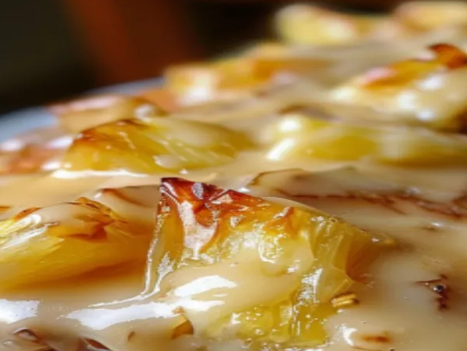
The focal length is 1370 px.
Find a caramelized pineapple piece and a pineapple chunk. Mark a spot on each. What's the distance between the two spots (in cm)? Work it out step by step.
Caramelized pineapple piece: at (26, 252), depth: about 16.7 cm
Pineapple chunk: at (259, 259), depth: about 16.5 cm
Difference in the image plane: about 2.9 cm
Depth difference = 16.7 - 16.5 = 0.2 cm
Straight-line distance = sqrt(difference in the image plane^2 + depth difference^2) = sqrt(2.9^2 + 0.2^2) = 2.9 cm
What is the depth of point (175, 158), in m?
0.20
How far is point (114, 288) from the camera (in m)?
0.17
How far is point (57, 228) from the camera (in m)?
0.17
